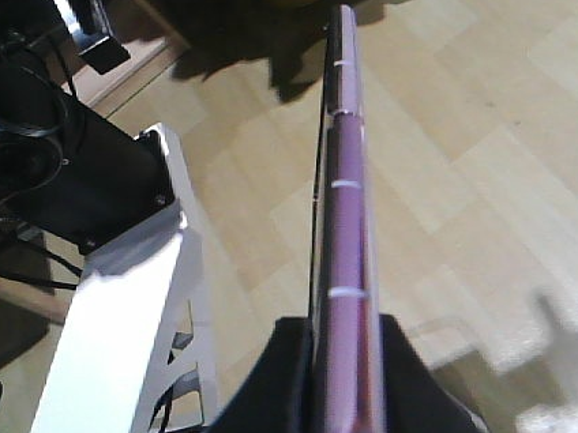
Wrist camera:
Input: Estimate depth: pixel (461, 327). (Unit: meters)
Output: 1.176 meters
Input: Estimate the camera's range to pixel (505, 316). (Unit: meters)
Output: 1.147 meters
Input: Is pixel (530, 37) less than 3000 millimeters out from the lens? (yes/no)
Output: Yes
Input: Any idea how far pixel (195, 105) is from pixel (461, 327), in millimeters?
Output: 895 millimeters
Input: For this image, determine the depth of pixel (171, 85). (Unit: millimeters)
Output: 1790 millimeters
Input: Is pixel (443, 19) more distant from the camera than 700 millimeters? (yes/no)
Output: Yes
